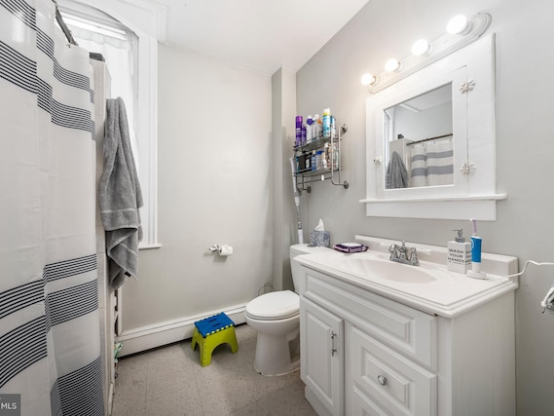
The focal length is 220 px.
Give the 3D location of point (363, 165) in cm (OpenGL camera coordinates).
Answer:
(58, 29, -153)

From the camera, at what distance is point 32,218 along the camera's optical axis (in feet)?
1.70

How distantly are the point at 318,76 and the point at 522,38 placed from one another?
1.23 m

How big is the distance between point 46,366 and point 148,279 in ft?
3.84

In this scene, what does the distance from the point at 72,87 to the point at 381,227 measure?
166 cm

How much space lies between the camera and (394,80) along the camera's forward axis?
1.33 m

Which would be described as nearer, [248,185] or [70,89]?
[70,89]

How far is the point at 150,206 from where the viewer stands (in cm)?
164

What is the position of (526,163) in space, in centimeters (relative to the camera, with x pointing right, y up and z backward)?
(95, 17, -91)

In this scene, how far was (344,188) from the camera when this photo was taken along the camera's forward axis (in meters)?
1.67

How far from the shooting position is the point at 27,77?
0.51m

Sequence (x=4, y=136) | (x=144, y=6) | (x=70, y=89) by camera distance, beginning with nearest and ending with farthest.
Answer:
(x=4, y=136) < (x=70, y=89) < (x=144, y=6)

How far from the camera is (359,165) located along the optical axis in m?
1.55

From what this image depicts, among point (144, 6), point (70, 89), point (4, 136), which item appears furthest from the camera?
point (144, 6)

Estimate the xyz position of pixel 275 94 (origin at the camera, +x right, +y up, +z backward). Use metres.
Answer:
(-0.03, 1.11, -2.16)

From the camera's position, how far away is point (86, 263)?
777 mm

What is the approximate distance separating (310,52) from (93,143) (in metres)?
1.82

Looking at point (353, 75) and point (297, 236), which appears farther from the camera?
point (297, 236)

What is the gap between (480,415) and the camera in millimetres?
768

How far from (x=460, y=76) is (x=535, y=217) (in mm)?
672

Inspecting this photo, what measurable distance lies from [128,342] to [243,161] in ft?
5.54

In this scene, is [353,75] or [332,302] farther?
[353,75]

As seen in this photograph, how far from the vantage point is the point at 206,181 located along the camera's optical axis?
1.87m
